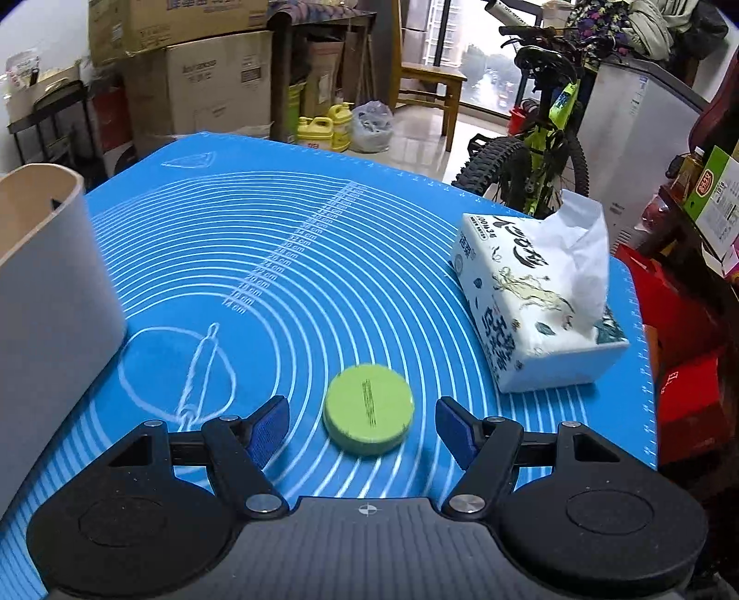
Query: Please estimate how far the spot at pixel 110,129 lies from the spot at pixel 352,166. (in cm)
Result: 91.2
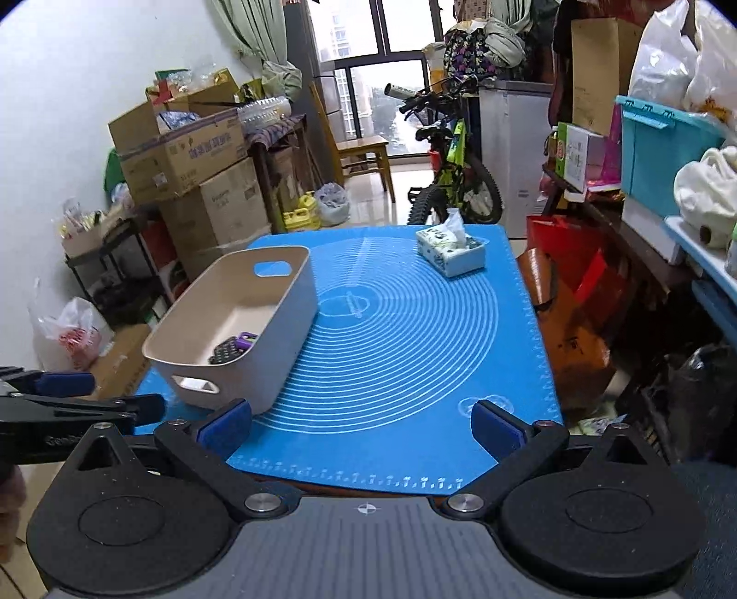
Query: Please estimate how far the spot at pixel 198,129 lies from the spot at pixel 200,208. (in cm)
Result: 30.3
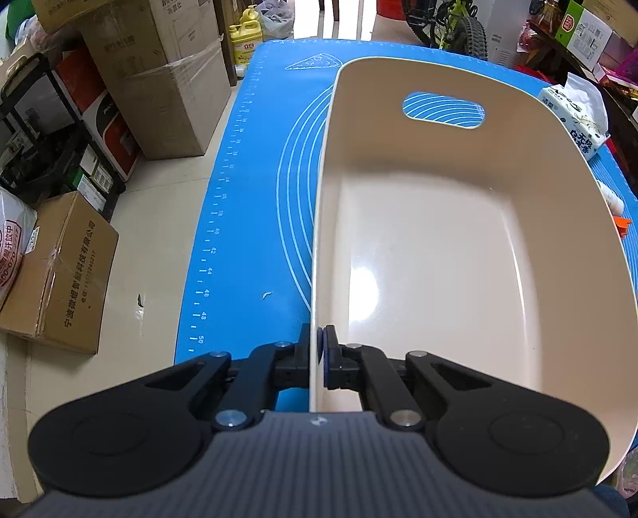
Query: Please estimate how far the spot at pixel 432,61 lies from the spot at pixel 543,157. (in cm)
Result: 32.6
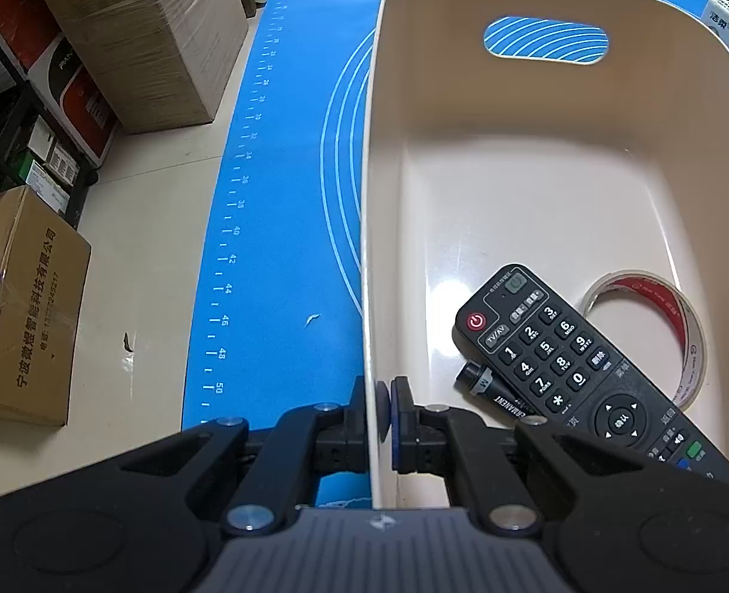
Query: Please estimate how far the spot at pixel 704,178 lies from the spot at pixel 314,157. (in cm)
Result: 25.4
